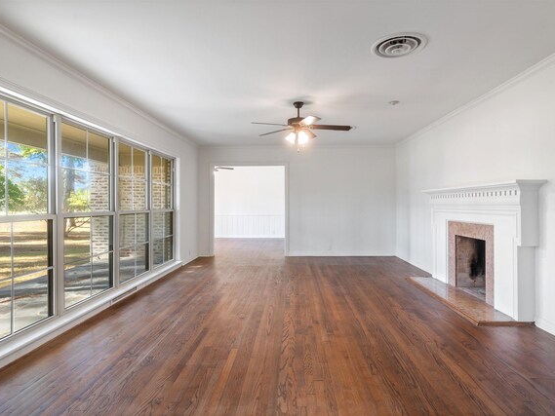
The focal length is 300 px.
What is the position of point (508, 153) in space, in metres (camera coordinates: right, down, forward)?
(2.51, -0.59, 3.13)

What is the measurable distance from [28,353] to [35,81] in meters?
2.24

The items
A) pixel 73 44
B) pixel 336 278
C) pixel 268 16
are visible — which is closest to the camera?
pixel 268 16

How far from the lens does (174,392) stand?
1.93m

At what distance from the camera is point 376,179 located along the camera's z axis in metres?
6.60

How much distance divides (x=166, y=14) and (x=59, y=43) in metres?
1.07

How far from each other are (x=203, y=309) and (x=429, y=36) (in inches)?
135

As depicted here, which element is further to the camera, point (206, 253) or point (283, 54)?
point (206, 253)

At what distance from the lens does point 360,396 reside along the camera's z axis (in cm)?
183

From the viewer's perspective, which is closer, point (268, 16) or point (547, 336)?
point (268, 16)

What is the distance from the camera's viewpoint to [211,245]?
6827 mm

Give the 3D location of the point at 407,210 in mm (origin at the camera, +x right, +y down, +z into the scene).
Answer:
(2648, 60, 5948)

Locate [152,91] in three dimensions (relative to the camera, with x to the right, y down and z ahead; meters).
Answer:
(-1.43, -1.34, 3.48)

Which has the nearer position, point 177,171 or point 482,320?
point 482,320

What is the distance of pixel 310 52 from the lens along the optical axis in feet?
8.38

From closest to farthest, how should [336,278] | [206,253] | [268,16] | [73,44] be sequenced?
[268,16]
[73,44]
[336,278]
[206,253]

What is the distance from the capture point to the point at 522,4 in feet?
6.19

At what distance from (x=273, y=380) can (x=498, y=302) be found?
264 cm

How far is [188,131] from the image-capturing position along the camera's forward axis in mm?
5361

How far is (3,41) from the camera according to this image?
230 cm

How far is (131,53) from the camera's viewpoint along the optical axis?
2616mm

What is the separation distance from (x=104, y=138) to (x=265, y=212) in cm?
737

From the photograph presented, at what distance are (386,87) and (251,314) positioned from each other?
2929 millimetres
